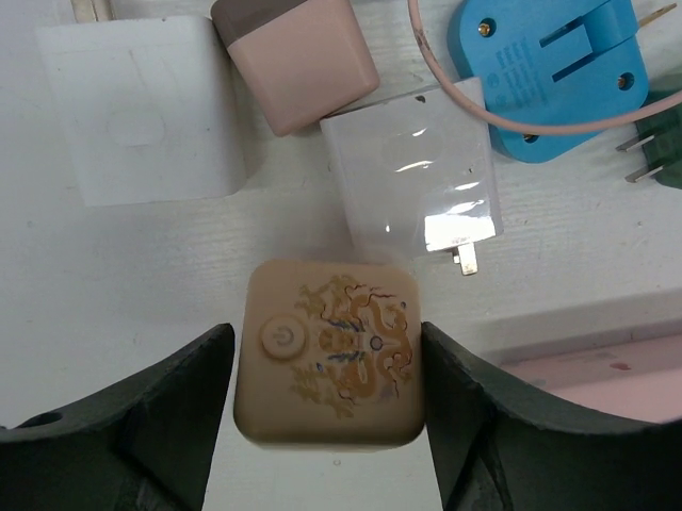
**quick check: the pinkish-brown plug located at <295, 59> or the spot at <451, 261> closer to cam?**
The closer one is the pinkish-brown plug located at <295, 59>.

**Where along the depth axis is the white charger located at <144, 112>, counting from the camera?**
Estimated at 0.129m.

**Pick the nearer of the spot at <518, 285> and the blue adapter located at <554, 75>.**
The blue adapter located at <554, 75>, I think.

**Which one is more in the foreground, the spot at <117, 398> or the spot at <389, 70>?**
The spot at <117, 398> is closer to the camera.

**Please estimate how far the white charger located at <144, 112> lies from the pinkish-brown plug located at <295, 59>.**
It's about 0.050m.

